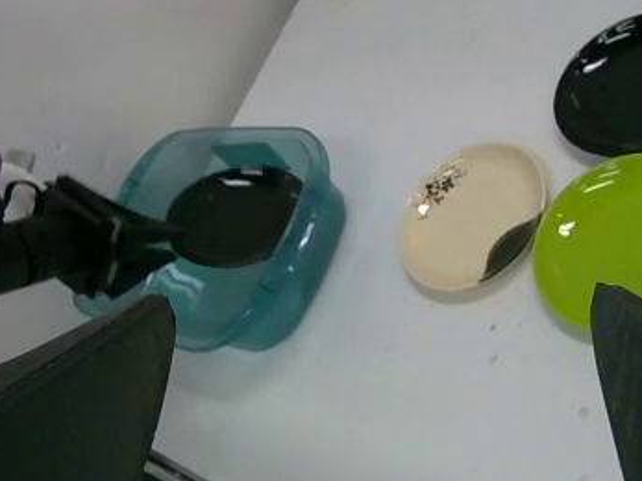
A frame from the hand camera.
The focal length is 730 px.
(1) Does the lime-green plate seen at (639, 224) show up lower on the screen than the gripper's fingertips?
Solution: no
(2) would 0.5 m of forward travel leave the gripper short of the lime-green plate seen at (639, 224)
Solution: no
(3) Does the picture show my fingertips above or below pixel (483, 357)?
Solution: above
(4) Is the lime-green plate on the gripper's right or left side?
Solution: right
